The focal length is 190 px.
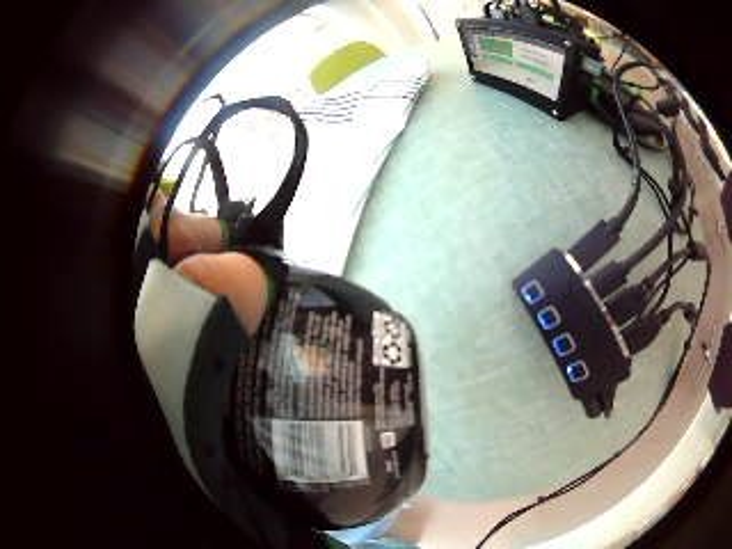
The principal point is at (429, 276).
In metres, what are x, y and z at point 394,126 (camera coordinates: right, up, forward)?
(-0.038, 0.166, 0.162)

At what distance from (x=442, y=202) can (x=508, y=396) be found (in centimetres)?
16.8

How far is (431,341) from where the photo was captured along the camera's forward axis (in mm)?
145

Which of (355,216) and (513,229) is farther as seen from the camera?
(355,216)

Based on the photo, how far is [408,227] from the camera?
0.157 meters

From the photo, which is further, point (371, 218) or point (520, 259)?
point (371, 218)

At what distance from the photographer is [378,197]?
0.172 meters

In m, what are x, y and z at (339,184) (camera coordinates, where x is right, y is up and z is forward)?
(-0.099, 0.103, 0.177)

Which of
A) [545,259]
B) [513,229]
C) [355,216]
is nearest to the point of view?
[545,259]

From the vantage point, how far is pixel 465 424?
0.428ft

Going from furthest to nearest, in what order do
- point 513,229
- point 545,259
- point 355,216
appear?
point 355,216
point 513,229
point 545,259

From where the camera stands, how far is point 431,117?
16.0 cm

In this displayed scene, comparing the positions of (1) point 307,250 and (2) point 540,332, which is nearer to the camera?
(2) point 540,332

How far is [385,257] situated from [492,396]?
150 mm

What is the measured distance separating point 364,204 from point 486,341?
6.63 inches

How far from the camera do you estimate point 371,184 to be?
17.0cm

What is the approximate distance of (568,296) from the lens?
0.287 ft

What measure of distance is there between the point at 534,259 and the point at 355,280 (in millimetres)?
156

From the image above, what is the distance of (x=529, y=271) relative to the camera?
0.347 ft

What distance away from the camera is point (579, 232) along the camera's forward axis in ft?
0.350

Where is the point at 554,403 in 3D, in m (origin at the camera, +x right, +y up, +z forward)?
(0.102, -0.103, 0.106)

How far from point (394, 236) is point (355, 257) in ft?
0.154

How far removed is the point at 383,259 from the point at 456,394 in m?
0.133
